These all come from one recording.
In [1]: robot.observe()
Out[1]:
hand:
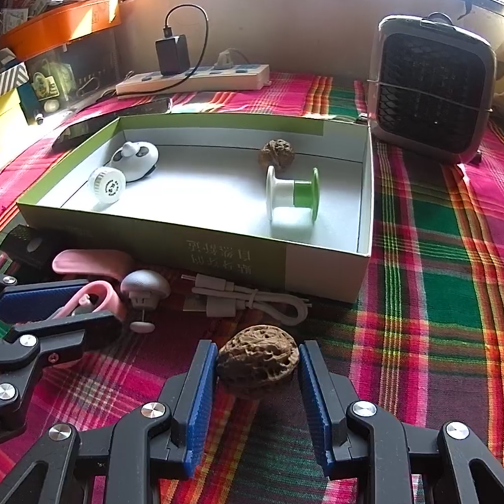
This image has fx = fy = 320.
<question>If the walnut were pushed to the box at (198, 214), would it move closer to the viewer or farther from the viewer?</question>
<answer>farther</answer>
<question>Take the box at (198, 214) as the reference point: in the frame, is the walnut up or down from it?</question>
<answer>down</answer>
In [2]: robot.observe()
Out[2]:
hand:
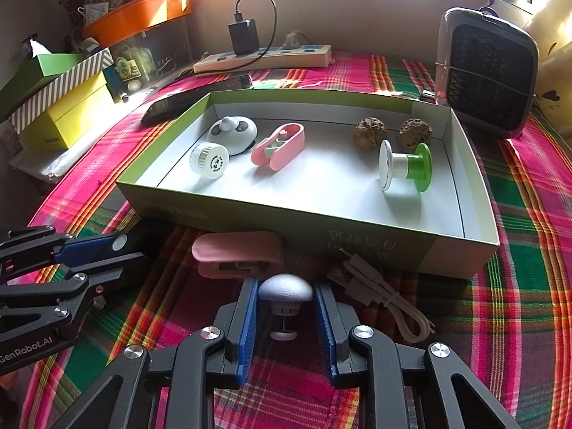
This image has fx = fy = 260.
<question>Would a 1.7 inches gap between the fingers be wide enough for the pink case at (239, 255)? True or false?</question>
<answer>true</answer>
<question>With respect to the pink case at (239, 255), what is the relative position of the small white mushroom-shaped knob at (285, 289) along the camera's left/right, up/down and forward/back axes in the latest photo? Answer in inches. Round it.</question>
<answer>right 1 inch; down 0 inches; back 1 inch</answer>
